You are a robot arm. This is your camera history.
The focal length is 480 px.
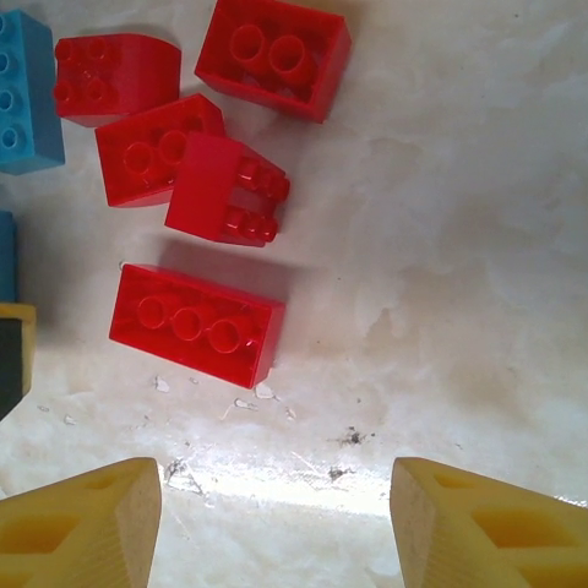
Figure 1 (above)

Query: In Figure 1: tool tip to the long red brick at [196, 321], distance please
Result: About 10.0 centimetres.
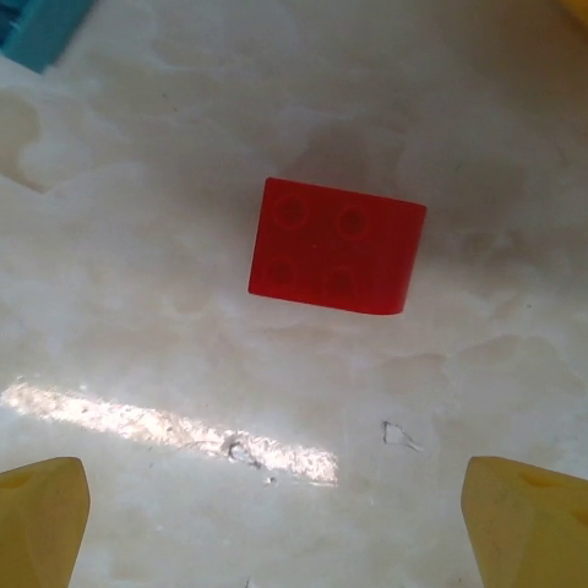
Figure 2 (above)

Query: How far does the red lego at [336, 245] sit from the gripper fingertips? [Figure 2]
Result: About 6.2 centimetres.
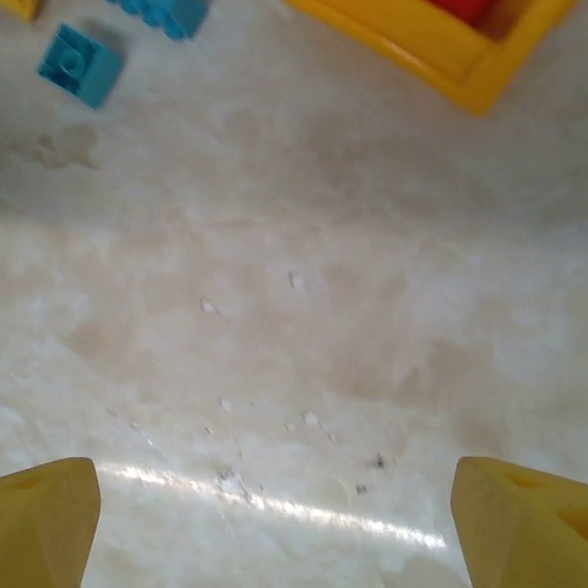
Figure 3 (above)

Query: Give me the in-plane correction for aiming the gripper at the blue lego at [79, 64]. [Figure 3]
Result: Left: 10.6 centimetres, up: 7.5 centimetres.
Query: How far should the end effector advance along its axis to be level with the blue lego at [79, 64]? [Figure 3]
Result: About 22.5 centimetres.
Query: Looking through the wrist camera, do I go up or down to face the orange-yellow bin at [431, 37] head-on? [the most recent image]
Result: Up.
